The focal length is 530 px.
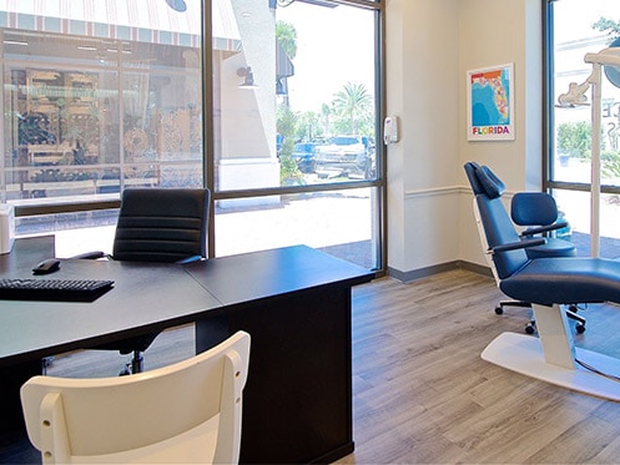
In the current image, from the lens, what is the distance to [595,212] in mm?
3056

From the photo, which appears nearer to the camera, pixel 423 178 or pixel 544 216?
pixel 544 216

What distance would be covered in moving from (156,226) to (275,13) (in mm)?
2032

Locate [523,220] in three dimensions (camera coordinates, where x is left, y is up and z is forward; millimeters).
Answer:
(-1481, 87, 3587)

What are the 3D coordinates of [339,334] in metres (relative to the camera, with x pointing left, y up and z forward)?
(-0.12, -0.40, 2.08)

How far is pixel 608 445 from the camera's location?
2.09 m

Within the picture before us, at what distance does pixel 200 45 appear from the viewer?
3690 millimetres

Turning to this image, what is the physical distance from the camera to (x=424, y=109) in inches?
178

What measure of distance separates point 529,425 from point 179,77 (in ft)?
9.69

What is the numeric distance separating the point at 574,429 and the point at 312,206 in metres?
2.69

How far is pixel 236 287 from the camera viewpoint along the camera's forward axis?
1.92 m

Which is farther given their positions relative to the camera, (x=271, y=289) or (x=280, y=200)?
(x=280, y=200)

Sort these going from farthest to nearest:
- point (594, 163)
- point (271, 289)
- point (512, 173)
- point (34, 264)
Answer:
point (512, 173)
point (594, 163)
point (34, 264)
point (271, 289)

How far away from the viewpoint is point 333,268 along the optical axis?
2.13 meters

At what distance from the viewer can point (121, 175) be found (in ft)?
11.6

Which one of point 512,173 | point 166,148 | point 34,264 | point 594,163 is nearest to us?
point 34,264

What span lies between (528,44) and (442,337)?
2444 millimetres

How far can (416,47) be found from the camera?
4.42 m

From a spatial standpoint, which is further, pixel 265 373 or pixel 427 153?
pixel 427 153

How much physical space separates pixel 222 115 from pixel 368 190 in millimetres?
1535

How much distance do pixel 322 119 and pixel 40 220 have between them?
2174 mm

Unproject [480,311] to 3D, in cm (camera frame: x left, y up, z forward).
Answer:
(-124, -57, 377)

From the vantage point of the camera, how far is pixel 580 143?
4.04m
